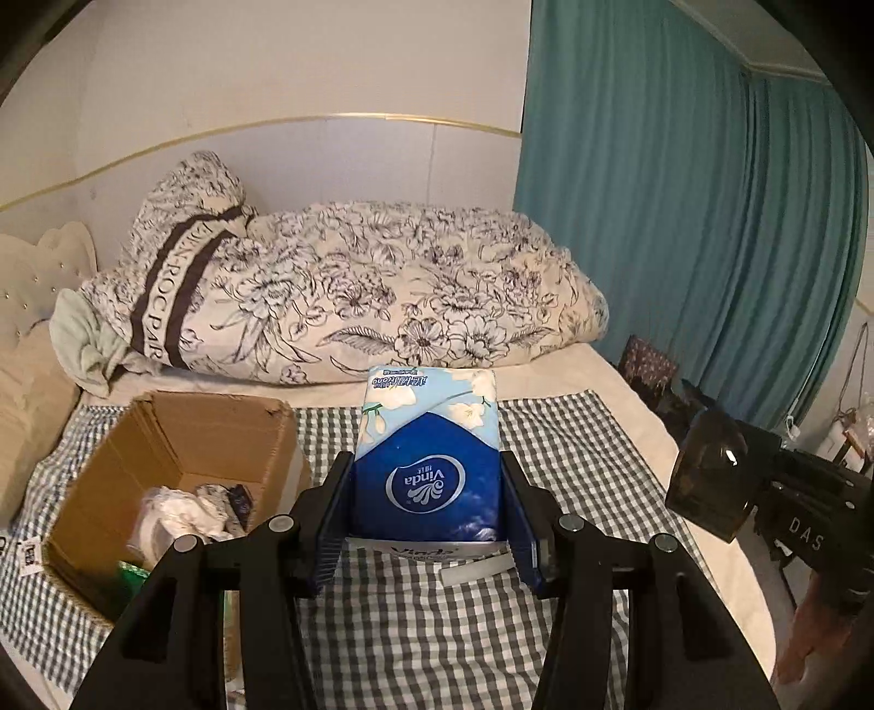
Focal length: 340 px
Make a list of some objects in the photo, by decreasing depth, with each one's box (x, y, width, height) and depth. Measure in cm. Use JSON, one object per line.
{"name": "dark patterned bag", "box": [618, 334, 60, 77], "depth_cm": 164.7}
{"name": "floral duvet", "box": [81, 152, 527, 232], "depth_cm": 49.8}
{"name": "white plastic strip", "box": [440, 553, 75, 34], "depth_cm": 33.0}

